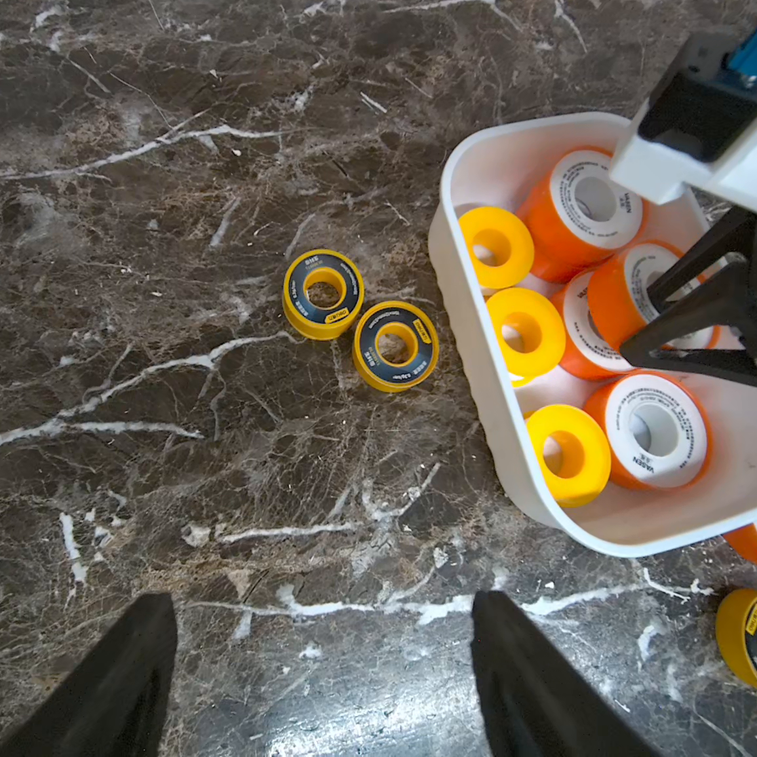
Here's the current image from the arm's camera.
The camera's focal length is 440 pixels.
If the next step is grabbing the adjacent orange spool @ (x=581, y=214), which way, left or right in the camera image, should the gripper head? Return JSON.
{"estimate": "right"}
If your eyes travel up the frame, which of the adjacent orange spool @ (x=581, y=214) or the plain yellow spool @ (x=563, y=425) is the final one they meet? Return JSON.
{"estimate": "the adjacent orange spool"}
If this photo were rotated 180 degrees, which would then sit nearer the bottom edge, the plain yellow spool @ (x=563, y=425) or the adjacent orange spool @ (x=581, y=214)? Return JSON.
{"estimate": "the adjacent orange spool"}
